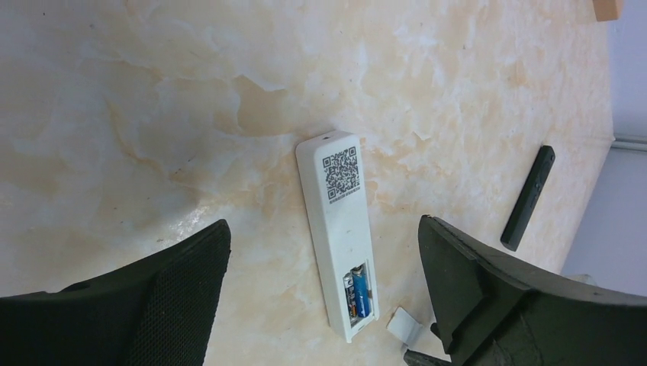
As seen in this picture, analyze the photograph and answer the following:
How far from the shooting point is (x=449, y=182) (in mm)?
317

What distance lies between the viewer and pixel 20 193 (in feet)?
0.394

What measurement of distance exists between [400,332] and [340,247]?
16.6 cm

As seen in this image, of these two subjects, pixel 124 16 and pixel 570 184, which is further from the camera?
pixel 570 184

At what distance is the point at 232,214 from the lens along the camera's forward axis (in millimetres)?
177

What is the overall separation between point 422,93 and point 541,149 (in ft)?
0.968

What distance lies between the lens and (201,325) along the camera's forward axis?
0.112 meters

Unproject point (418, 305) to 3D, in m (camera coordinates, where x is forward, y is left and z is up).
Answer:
(0.330, -0.090, -0.123)

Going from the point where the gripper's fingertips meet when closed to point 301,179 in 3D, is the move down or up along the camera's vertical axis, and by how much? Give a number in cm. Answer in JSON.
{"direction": "up", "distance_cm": 2.1}

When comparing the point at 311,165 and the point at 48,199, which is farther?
the point at 311,165

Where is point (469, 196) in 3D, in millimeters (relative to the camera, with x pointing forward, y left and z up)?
(350, -150, -14)

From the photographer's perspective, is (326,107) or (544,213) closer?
(326,107)

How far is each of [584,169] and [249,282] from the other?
71.6 cm

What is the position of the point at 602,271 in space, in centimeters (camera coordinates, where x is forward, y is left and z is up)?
(69.9, -58.7, -19.0)

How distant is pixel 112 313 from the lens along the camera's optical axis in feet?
0.208

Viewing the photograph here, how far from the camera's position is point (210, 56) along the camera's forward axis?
15.2 cm

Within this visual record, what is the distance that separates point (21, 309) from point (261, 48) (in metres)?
0.149

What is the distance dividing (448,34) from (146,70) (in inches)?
8.91

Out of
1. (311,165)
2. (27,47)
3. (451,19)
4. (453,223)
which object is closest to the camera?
(27,47)

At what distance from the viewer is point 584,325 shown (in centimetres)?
5.8

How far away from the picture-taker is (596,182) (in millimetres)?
765

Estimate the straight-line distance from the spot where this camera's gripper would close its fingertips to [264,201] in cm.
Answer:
5.4

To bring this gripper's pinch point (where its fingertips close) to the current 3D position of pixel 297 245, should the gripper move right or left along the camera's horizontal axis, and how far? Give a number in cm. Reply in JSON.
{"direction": "left", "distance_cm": 2.0}

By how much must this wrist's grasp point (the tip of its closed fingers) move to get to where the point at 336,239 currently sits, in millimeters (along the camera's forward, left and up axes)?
(54, -5, -15)

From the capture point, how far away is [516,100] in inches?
14.63

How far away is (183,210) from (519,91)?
1.238 feet

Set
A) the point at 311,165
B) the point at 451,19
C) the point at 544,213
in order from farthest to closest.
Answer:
the point at 544,213 > the point at 451,19 > the point at 311,165
